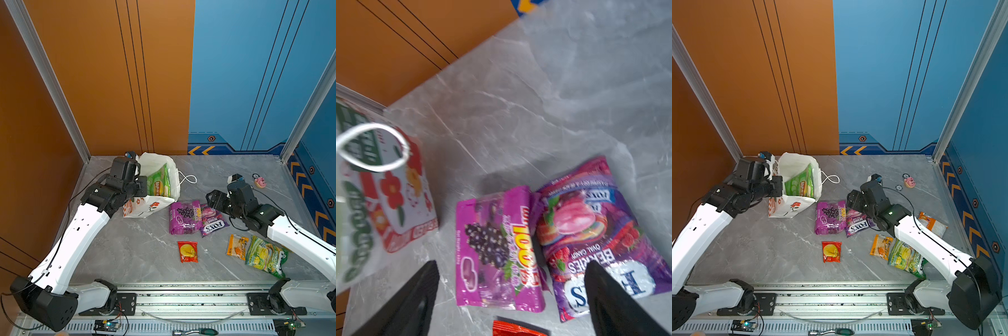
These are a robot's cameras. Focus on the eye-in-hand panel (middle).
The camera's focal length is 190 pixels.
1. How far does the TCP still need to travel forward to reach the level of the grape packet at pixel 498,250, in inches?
Approx. 4.0 inches.
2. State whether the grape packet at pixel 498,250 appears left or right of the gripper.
Left.
